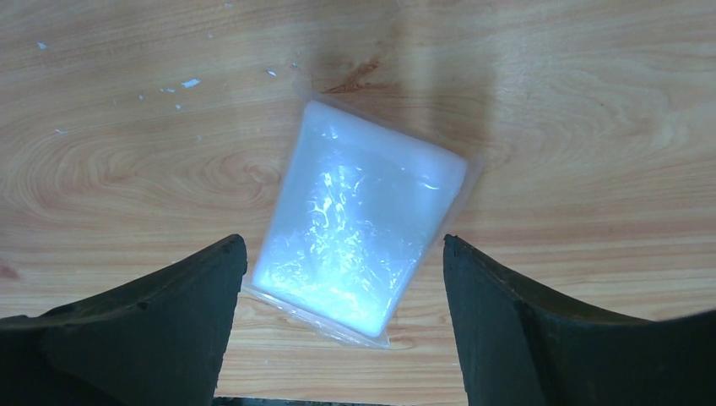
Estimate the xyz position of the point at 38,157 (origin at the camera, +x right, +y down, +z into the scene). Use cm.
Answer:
(-16.6, -2.3, 18.8)

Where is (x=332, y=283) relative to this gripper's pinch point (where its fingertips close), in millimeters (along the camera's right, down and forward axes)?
(-4, 19, 14)

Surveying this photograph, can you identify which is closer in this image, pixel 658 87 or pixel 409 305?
pixel 658 87

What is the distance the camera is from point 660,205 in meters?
0.150

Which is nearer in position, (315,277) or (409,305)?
(315,277)

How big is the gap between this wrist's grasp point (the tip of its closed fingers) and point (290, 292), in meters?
0.040

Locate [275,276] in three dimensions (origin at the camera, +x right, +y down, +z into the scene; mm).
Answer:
(-36, 35, 168)

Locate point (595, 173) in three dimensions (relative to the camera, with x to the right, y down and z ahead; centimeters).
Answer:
(10.0, -1.1, 14.8)

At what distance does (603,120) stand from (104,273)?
0.897 ft

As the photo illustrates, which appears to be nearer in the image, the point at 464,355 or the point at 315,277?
the point at 464,355

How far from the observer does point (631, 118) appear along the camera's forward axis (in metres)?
0.137

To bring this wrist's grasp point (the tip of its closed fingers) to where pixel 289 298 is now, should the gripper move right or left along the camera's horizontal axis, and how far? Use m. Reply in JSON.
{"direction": "left", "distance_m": 0.025}

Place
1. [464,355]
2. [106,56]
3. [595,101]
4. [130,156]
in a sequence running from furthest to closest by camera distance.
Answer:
[130,156] → [106,56] → [595,101] → [464,355]

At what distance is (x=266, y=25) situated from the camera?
142 millimetres

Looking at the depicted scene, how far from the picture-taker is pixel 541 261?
170mm

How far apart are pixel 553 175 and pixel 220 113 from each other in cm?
14.6

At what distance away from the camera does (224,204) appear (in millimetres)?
183

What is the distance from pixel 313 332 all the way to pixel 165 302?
139 millimetres

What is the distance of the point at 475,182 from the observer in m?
0.158

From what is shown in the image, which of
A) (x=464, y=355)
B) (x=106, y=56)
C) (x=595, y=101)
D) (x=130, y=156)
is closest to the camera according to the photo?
(x=464, y=355)

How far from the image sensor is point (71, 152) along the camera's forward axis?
18.4cm

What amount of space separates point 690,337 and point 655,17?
0.425ft

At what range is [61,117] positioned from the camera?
0.175 metres

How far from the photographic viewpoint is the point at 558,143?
0.476 feet

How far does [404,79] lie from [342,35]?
0.030 m

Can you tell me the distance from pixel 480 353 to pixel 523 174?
0.273 ft

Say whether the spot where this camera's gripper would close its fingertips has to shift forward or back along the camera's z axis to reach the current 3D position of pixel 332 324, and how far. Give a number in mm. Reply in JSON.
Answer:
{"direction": "forward", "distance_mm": 31}
